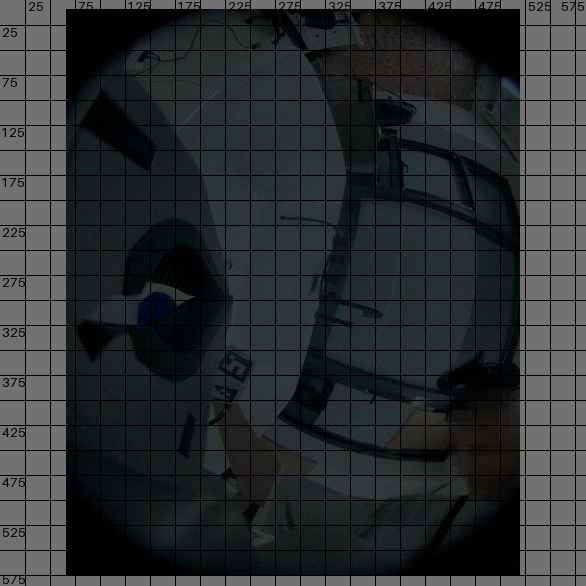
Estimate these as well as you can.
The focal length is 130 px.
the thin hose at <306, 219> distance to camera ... 60.6 cm
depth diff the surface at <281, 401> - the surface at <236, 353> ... 43.5 cm
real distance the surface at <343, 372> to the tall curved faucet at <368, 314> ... 87.4 cm
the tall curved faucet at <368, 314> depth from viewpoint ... 42.1 cm
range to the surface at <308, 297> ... 64.6 cm
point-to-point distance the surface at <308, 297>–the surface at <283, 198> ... 55.2 cm
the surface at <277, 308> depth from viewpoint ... 68.8 cm
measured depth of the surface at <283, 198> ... 63.6 cm
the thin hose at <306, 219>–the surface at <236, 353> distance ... 63.4 cm
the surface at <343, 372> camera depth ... 101.9 cm
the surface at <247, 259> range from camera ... 72.0 cm
